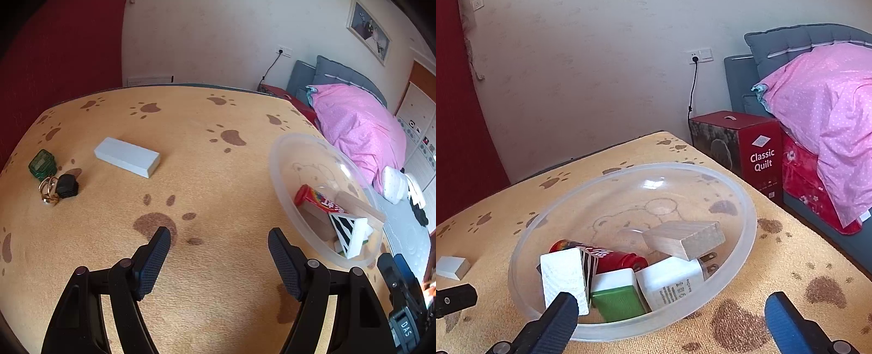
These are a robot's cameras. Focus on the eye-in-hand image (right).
- Less than 2.6 inches between the lens and the white plug adapter located at 676,284? Return JSON.
- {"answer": false}
- farther from camera: the surface at 654,305 or the red tube located at 618,258? Return JSON.
- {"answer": "red tube located at 618,258"}
- Where along the depth axis is the surface at 799,70, counting from the camera, in inches? Round it. Return JSON.
- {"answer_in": 49}
- Tell me the distance between the camera and the plain wooden block located at 684,239. I need it in inches. Round it. Return JSON.
- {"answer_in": 6}
- What's the z-distance of the surface at 786,282 from the camera, in inches? Round it. Return JSON.
- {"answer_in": 6}
- Estimate the distance between the camera and the surface at 572,131. I need it in inches. Round it. Return JSON.
- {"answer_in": 61}
- The surface at 664,140 and the surface at 663,3: how much farther off is the second one, in inches? Round it. Return JSON.
- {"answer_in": 34}
